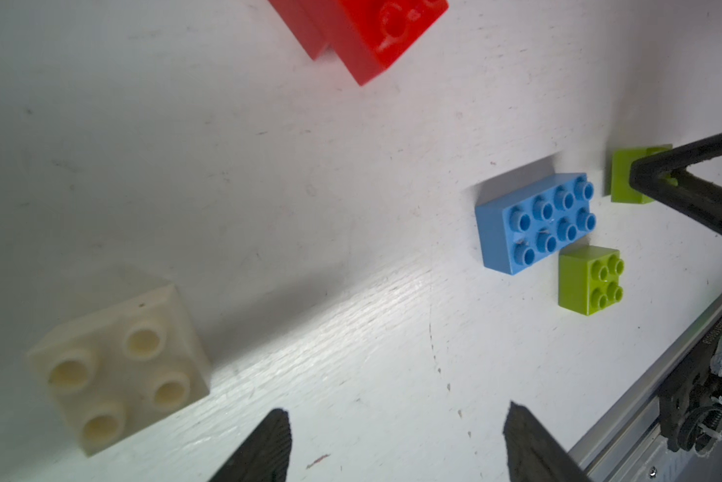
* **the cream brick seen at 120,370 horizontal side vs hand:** Left
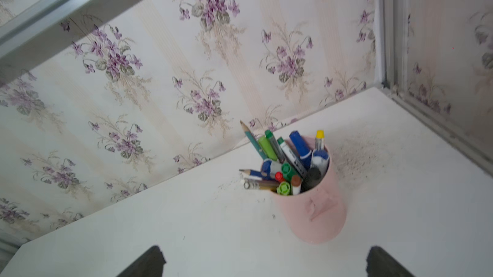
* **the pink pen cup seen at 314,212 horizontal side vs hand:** Right
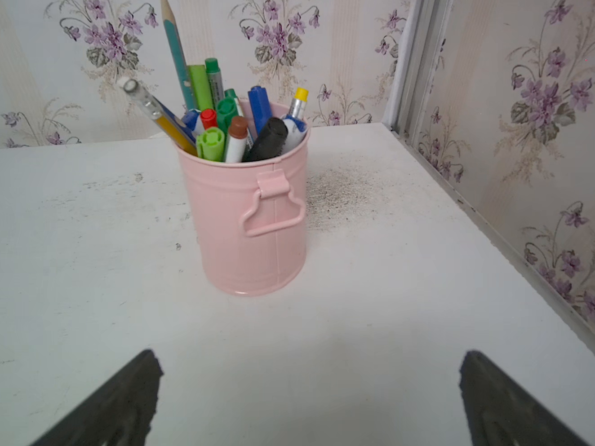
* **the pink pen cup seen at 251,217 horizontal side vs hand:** Left
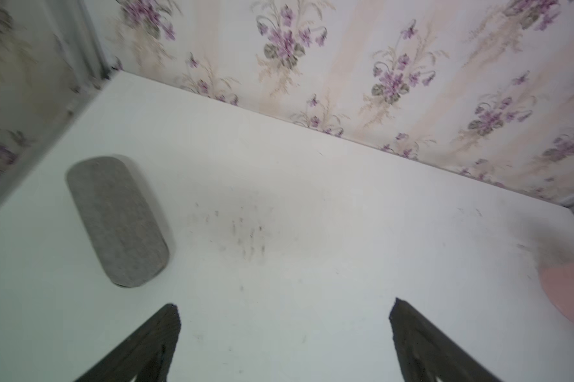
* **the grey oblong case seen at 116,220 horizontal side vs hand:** Left
